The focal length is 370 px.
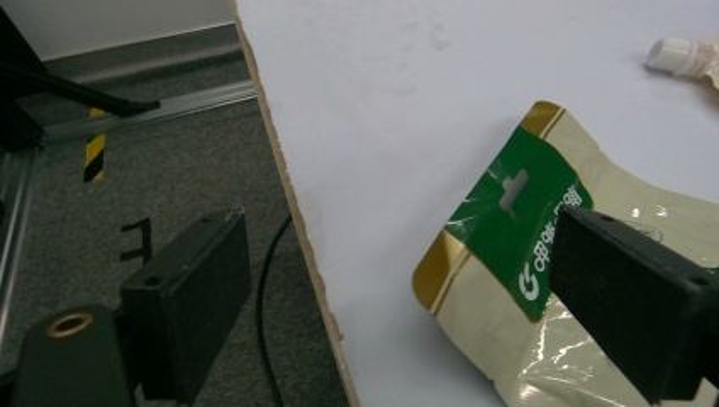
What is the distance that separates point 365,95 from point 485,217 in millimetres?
117

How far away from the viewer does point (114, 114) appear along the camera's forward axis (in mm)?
1121

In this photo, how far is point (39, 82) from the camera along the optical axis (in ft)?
3.19

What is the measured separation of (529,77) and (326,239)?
16.5 centimetres

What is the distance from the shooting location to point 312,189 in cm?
17.7

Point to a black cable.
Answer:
(261,297)

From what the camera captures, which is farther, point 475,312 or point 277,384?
point 277,384

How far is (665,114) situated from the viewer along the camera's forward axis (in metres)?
0.20

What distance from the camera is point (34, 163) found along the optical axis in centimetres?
102.7

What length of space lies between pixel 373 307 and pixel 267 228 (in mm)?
762

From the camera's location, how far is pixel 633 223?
162 millimetres

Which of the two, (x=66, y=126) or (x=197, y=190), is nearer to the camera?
(x=197, y=190)

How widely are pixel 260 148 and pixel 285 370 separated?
23.19 inches

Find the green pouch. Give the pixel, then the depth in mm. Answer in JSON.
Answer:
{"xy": [509, 221], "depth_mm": 137}

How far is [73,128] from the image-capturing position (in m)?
1.10

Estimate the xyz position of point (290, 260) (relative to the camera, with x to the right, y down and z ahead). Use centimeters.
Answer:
(-15.3, 12.6, 81.8)

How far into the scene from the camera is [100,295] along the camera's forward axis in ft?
2.59

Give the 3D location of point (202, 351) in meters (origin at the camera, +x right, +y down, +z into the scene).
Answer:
(-0.031, 0.029, 0.071)

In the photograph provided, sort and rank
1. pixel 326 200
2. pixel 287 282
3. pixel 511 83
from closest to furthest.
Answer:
1. pixel 326 200
2. pixel 511 83
3. pixel 287 282
